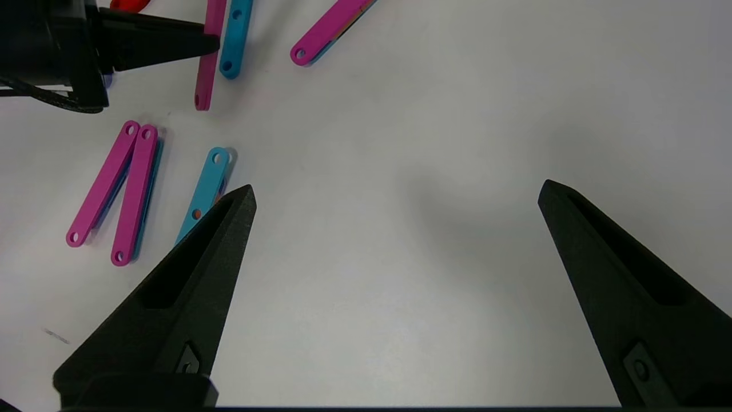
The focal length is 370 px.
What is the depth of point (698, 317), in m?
0.070
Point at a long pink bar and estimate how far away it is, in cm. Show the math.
Position in the image: (146, 143)
Opposite edges: (120, 265), (150, 124)
Apparent size = sqrt((150 - 120)**2 + (265 - 124)**2) = 144 px
Physical size ~ 12.9 cm
Depth = focal length * physical size / apparent size = 370 * 12.9 / 144 = 33.1 cm
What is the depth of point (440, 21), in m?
0.296
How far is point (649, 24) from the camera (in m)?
0.258
